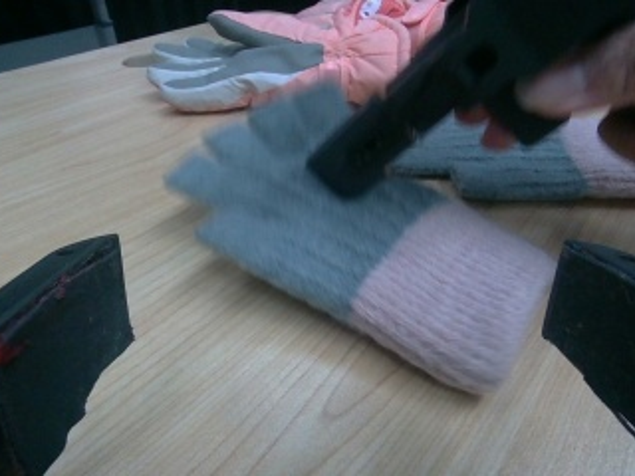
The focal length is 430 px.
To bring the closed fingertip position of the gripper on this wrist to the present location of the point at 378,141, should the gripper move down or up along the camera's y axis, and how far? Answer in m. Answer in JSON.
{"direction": "up", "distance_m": 0.043}

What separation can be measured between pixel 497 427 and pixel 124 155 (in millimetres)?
255

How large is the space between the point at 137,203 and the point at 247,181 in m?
0.080

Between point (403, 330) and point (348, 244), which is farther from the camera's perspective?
point (348, 244)

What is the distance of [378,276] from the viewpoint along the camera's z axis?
0.157 meters

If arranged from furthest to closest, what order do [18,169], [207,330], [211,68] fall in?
1. [211,68]
2. [18,169]
3. [207,330]

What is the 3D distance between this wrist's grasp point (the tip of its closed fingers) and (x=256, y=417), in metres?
0.059

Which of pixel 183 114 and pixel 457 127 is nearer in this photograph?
pixel 457 127

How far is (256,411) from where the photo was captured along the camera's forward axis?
0.451 ft

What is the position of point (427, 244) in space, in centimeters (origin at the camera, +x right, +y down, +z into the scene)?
(4.2, 0.3, 16.9)

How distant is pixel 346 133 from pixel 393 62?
16.0cm

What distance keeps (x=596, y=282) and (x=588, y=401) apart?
87 mm

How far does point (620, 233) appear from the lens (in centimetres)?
21.2

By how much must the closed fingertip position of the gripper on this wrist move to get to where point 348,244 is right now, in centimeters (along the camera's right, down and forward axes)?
(0.8, -0.5, 5.3)

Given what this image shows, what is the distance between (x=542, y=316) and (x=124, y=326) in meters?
0.153

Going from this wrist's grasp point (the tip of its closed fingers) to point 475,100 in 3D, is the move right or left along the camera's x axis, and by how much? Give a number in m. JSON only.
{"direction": "right", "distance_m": 0.043}

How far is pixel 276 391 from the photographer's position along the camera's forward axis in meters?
0.143

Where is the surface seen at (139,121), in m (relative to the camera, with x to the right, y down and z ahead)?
(-0.133, -0.087, 0.316)

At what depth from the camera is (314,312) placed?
6.73 inches

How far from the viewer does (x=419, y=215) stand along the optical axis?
0.180 m

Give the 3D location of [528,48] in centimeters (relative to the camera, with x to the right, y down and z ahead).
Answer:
(5.8, -5.2, 12.0)

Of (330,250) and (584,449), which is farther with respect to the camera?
(330,250)

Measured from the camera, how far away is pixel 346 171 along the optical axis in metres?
0.171

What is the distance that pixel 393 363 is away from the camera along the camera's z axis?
15.2 centimetres

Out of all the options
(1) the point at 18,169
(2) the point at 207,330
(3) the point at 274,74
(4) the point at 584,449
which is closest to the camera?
(4) the point at 584,449

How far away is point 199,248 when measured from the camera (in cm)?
20.1

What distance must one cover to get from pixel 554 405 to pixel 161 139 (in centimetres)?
26.7
